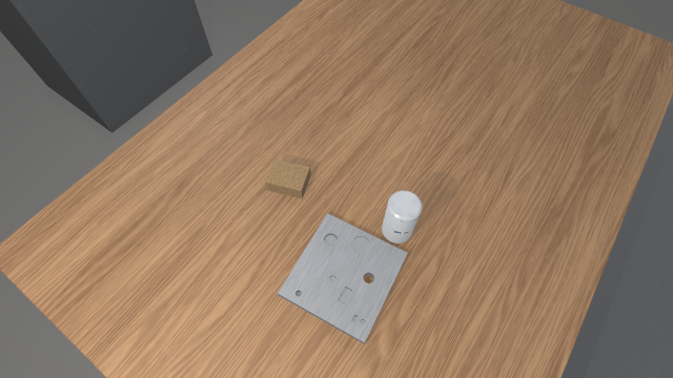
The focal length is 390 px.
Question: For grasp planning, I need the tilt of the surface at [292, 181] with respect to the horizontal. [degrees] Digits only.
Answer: 0

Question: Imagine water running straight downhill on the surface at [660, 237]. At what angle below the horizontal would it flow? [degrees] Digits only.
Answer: 90

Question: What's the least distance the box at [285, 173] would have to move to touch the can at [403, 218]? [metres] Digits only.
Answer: 0.19

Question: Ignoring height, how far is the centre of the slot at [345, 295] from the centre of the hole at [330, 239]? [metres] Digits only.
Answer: 0.12

